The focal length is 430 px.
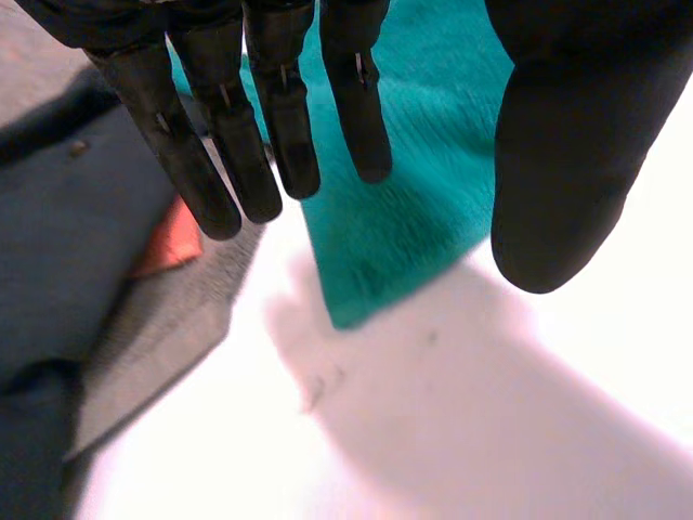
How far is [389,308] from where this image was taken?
0.610 ft

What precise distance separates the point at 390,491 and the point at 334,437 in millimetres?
29

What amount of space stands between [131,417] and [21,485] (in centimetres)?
4.7

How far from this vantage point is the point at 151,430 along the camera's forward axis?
0.200m

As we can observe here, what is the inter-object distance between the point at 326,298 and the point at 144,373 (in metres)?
0.101

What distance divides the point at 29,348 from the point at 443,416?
0.609 ft

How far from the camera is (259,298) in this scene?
218mm

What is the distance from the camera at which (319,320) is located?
197 mm

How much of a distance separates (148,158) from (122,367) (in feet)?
0.414

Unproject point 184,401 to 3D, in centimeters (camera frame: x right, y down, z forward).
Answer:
(-7.8, 6.6, 20.2)

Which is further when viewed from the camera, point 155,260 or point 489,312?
point 155,260

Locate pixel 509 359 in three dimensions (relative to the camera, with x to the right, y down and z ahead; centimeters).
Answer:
(6.1, 3.6, 15.9)

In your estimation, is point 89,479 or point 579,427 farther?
point 89,479

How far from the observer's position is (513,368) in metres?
0.156

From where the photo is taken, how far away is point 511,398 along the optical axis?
151 millimetres

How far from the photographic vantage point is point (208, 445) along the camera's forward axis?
0.185m

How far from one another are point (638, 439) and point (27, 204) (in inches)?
12.37

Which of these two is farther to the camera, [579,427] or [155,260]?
[155,260]

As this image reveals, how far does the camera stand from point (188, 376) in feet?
0.682

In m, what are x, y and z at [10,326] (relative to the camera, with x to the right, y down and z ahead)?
(-0.157, 0.029, 0.196)

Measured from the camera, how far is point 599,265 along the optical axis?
0.167 metres
